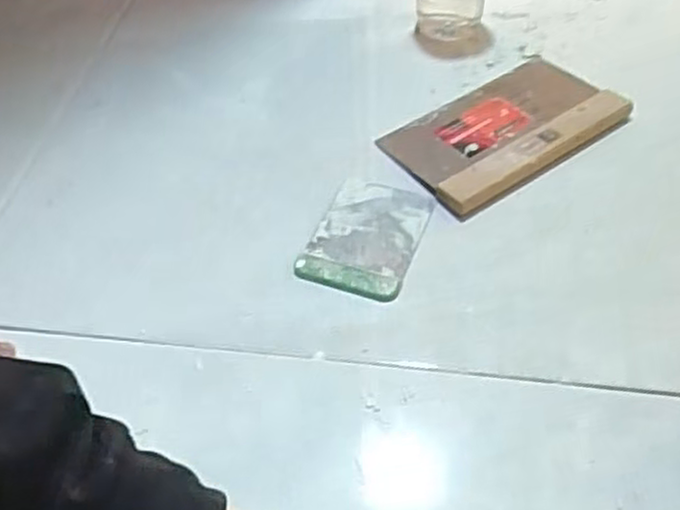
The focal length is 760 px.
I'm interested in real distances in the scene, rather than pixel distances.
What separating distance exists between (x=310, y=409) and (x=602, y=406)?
189 mm

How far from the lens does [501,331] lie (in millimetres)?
523

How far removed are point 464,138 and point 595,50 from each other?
0.178 meters

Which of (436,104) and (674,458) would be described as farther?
(436,104)

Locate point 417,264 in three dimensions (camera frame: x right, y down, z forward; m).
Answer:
(0.058, 0.007, 0.562)

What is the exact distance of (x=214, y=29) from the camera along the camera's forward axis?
2.688 ft

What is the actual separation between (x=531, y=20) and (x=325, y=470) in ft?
1.617

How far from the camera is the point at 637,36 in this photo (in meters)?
0.701

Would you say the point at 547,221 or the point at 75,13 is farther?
the point at 75,13

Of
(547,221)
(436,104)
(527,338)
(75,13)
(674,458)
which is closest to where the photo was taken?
(674,458)

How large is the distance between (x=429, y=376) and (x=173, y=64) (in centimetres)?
48.6

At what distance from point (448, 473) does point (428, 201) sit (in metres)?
0.225

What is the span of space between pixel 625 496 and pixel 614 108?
337mm

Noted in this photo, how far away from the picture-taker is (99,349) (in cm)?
53.9

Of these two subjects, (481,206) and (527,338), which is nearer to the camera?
(527,338)

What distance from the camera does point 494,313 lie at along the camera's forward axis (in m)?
0.535

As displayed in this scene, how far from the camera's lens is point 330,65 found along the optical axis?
733mm

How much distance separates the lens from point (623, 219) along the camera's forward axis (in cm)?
57.0

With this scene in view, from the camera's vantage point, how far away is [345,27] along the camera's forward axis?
0.779 metres

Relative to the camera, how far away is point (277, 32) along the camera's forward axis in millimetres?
783

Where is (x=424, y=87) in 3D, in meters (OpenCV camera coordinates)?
(0.078, -0.155, 0.693)

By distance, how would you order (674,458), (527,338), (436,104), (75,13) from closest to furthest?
(674,458)
(527,338)
(436,104)
(75,13)

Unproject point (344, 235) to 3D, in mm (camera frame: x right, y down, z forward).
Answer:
(3, -15, 585)
